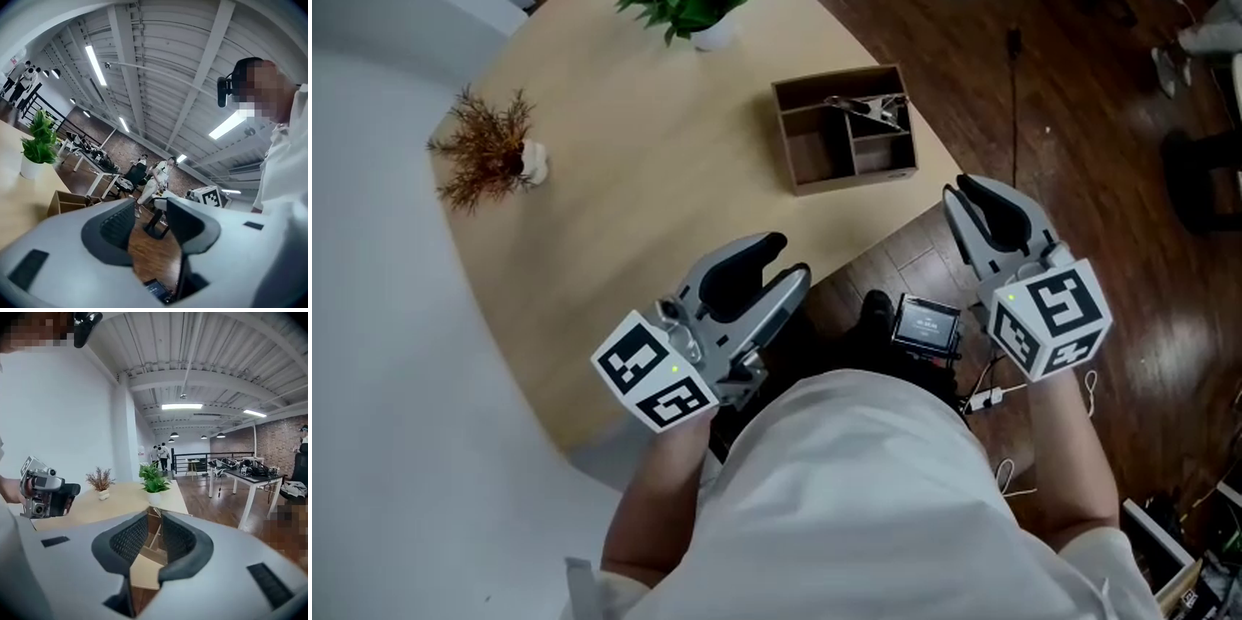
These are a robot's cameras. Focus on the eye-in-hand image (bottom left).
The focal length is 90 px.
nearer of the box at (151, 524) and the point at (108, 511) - the box at (151, 524)
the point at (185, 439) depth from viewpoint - 5.0 m
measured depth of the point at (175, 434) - 4.4 m
